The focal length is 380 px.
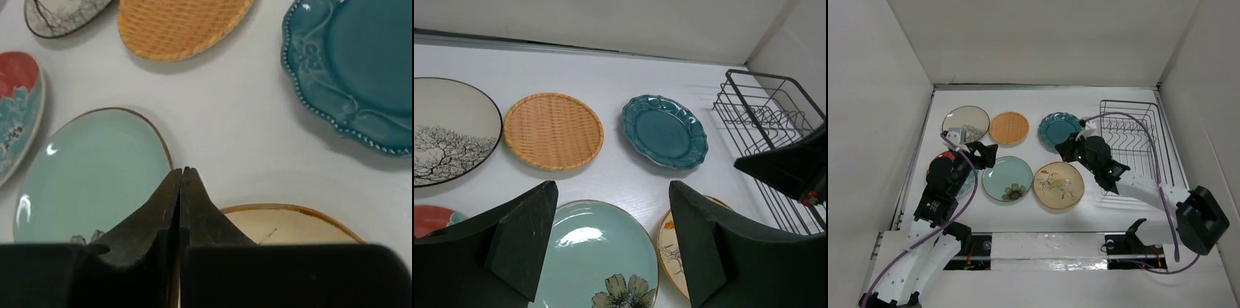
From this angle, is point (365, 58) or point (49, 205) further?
point (49, 205)

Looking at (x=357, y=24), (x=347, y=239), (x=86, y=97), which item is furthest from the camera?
(x=86, y=97)

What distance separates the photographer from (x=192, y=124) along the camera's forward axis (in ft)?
1.199

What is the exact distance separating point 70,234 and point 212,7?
275 millimetres

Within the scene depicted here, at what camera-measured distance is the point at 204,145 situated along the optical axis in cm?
35.3

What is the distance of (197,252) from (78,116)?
41.1cm

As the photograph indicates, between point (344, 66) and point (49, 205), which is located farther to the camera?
point (49, 205)

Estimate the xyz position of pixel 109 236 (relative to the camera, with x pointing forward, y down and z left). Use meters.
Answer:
(0.086, 0.018, 0.021)

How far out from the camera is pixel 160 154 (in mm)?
368

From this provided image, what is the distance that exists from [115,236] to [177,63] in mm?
333

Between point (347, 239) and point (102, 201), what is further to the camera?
point (102, 201)

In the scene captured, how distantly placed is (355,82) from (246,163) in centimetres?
10.9

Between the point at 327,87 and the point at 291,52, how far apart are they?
1.69 inches

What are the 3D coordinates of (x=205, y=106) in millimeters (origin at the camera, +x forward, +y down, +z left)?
(365, -46, 1)

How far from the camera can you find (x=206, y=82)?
0.373 m

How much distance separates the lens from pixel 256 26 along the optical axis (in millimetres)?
365

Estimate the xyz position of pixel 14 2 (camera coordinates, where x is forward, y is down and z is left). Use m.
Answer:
(0.603, -0.250, 0.316)

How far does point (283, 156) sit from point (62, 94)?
29.9cm

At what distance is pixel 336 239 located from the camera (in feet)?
0.876

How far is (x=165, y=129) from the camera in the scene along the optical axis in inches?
14.93

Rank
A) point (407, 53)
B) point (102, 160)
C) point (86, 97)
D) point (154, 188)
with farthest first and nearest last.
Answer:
1. point (86, 97)
2. point (102, 160)
3. point (154, 188)
4. point (407, 53)

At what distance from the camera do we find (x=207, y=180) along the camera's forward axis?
0.340m

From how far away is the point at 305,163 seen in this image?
0.306 metres
